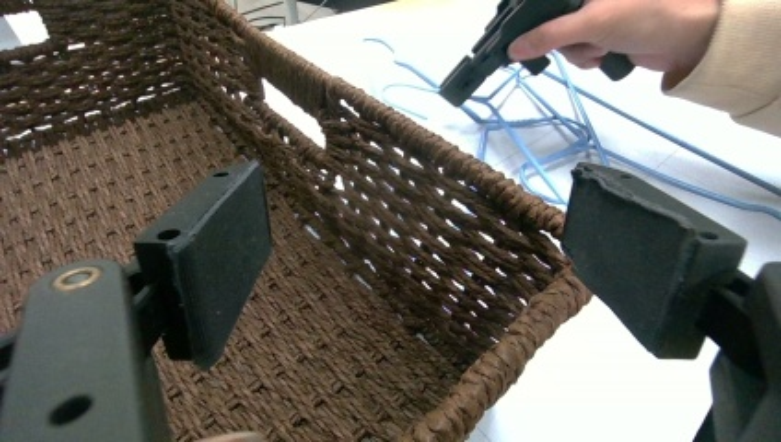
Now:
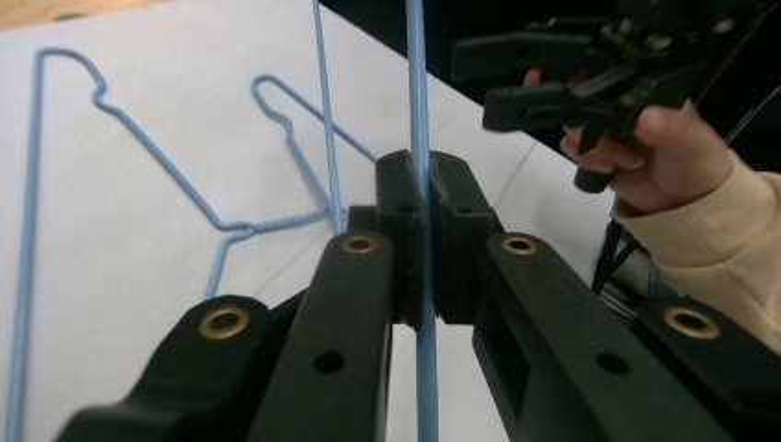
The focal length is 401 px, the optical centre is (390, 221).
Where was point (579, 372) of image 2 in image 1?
on the gripper
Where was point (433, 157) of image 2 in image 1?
moved
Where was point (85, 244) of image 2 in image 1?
hidden
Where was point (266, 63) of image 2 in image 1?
hidden
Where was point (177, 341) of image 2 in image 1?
on the gripper
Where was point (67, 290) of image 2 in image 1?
hidden
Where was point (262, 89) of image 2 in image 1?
hidden
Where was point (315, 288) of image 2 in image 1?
on the gripper
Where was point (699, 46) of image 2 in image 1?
out of view
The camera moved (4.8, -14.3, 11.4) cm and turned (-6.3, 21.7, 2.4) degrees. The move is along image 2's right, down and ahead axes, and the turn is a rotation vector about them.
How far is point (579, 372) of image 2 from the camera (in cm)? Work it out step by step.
Match in image 1: it moves with the camera, so can't triangulate
Depth ≈ 5.1 cm
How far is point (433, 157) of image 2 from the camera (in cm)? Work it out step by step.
Match in image 1: it moved, so can't triangulate
Depth ≈ 11.8 cm
